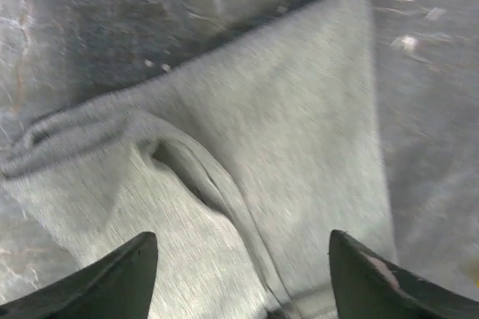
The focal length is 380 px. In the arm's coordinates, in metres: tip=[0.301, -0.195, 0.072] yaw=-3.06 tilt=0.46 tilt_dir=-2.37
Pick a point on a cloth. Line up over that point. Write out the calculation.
Cloth: at (220, 158)
Going straight down, the gripper lands at: (205, 176)
Gap right in the image ≈ 0.009 m
Gap up in the image ≈ 0.008 m
Image right, in the arm's axes = (cos(yaw), sin(yaw)) = (cos(-3.06), sin(-3.06)) = (-0.997, -0.082)
Image up, in the arm's axes = (-sin(yaw), cos(yaw)) = (0.082, -0.997)
Move = gap right × image right + gap up × image up = 0.009 × (-0.997, -0.082) + 0.008 × (0.082, -0.997) = (-0.008, -0.009) m
New position = tip + move = (0.301, -0.195) + (-0.008, -0.009) = (0.293, -0.204) m
Length of the move = √((-0.008)² + (-0.009)²) = 0.012 m
Lined up to begin with (within 0.02 m)? 0.012 < 0.02, so yes
